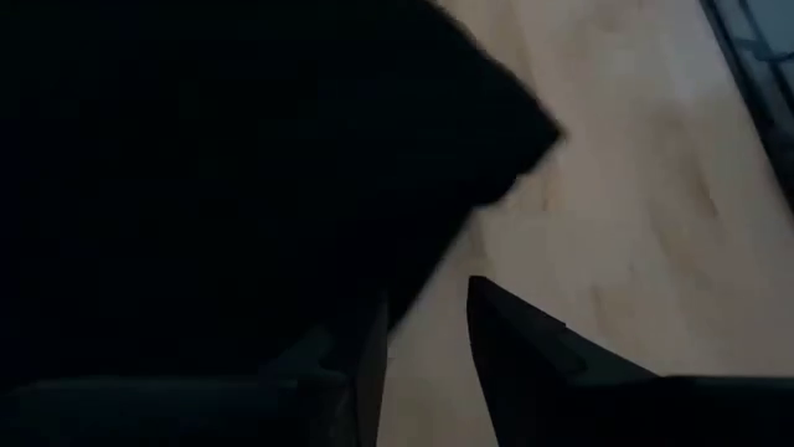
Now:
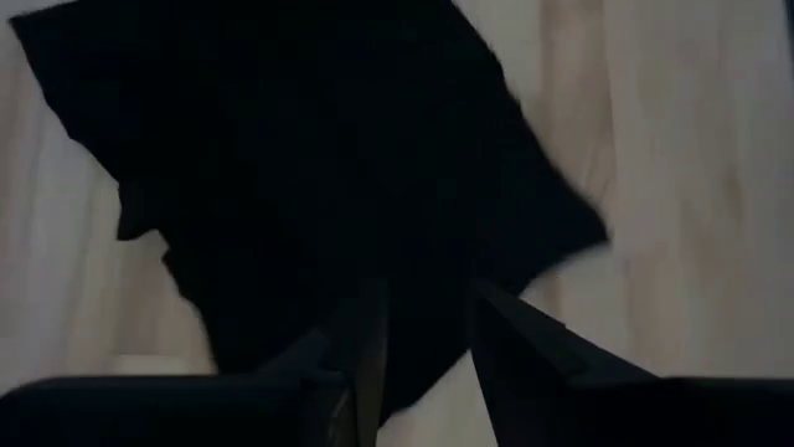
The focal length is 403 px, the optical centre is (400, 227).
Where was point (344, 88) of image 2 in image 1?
[111, 47]
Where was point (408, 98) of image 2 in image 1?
[231, 67]
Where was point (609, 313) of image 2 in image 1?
hidden
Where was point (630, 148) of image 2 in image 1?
[571, 142]
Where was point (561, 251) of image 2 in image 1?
hidden
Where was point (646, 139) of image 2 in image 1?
[589, 131]
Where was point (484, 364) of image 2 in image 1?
on the gripper
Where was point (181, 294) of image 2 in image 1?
out of view
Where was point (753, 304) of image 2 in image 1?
[767, 350]
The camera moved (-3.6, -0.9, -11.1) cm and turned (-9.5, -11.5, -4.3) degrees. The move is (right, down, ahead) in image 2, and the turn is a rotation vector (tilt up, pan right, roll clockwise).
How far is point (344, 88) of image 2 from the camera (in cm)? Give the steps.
Same point in image 1: (111, 47)
Lens distortion: small
Corrected for the turn = (111, 47) rotated by (9.5, 11.5, 4.3) degrees = (215, -32)
Disparity in x = 215 - 344 = -129 px
Pixels from centre = 215 - 400 = -185 px
Depth = (focal length * move right - pixels from centre * move ahead) / disparity = (403 * (-3.6) - (-185) * (-11.1)) / (-129) = (-1450.8 - 2053.5) / (-129) = -3504.3 / (-129) = 27.2 cm
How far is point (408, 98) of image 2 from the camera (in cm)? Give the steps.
Same point in image 1: (231, 67)
Lens distortion: small
Corrected for the turn = (231, 67) rotated by (9.5, 11.5, 4.3) degrees = (325, -14)
Disparity in y = -14 - 98 = -112 px
Pixels from centre = -14 - 227 = -241 px
Depth = (focal length * move down - pixels from centre * move ahead) / disparity = (403 * (-0.9) - (-241) * (-11.1)) / (-112) = (-362.7 - 2675.1) / (-112) = -3037.8 / (-112) = 27.1 cm
